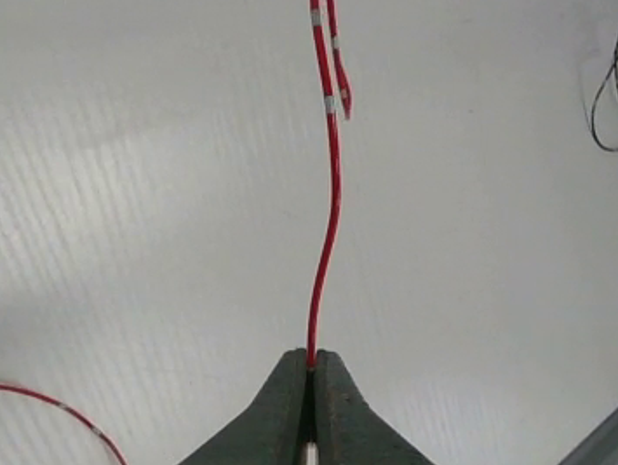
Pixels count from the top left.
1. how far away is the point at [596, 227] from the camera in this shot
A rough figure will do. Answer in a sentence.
The z-distance from the camera to the point at [596, 227] is 42 cm.
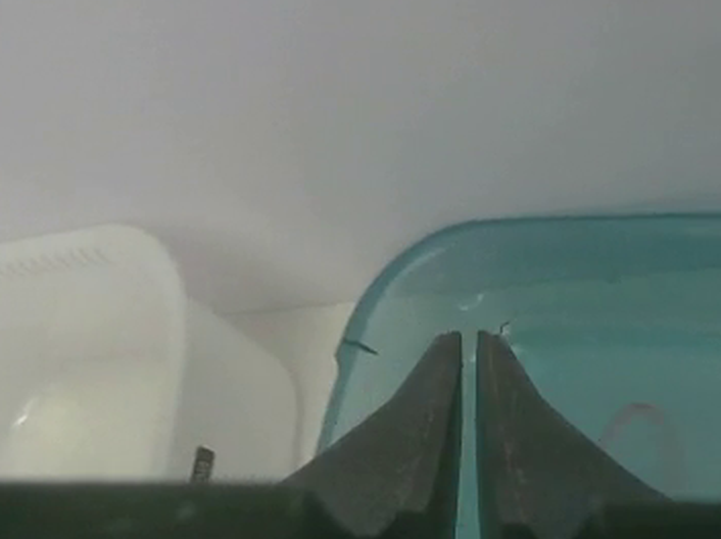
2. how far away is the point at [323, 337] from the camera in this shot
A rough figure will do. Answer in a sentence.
The z-distance from the camera to the point at [323, 337] is 58 cm.
